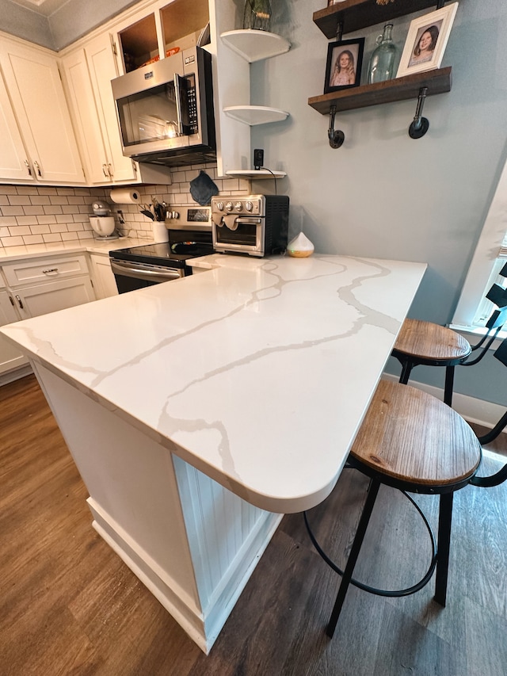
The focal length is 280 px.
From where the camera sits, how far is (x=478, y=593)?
0.98 metres

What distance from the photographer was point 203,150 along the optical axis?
1807 millimetres

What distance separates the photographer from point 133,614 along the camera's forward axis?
939 millimetres

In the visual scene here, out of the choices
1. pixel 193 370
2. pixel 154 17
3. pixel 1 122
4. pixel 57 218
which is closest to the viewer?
pixel 193 370

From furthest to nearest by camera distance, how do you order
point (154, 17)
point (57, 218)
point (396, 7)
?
point (57, 218), point (154, 17), point (396, 7)

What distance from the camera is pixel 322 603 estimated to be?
3.16 feet

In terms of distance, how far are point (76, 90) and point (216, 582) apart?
10.7 ft

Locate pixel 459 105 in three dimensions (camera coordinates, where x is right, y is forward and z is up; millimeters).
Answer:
(960, 1291, 1083)

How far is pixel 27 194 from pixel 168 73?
1675mm

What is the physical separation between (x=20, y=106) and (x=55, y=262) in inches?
43.8

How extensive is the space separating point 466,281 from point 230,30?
6.32 ft

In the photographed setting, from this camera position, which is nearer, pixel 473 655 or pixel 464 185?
pixel 473 655

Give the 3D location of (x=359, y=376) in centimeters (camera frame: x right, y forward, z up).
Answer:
(20, 54, -7)

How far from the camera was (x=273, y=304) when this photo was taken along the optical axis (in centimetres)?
91

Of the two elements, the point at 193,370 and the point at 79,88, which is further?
the point at 79,88

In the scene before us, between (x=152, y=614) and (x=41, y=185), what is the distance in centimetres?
290

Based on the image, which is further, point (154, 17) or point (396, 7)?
point (154, 17)

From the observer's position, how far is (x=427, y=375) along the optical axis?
183 cm

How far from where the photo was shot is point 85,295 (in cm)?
253

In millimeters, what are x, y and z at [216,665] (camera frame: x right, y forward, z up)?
(-111, 835, -985)

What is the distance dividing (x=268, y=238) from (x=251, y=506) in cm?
140

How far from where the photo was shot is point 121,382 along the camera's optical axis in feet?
1.72

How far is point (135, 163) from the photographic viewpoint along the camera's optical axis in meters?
2.15
